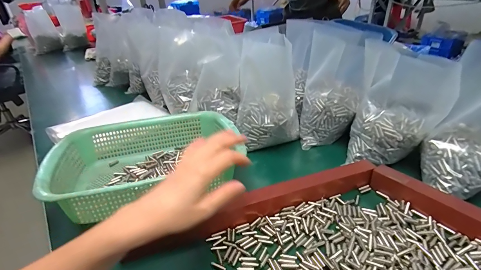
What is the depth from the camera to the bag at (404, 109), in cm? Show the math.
Edges: (397, 46), (376, 164)
Physical size across the line of sight ≈ 20.7 cm
Size in pixels = √((397 − 376)² + (164 − 46)²) = 120 px
Focal length ≈ 270 px
Distance from the camera = focal length × physical size / size in pixels = 270 × 20.7 / 120 = 46.6 cm
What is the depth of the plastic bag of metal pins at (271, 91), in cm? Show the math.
Edges: (247, 37), (258, 149)
Physical size across the line of sight ≈ 23.0 cm
Size in pixels = √((258 − 247)² + (149 − 37)²) = 113 px
Distance from the camera = focal length × physical size / size in pixels = 270 × 23.0 / 113 = 55.0 cm
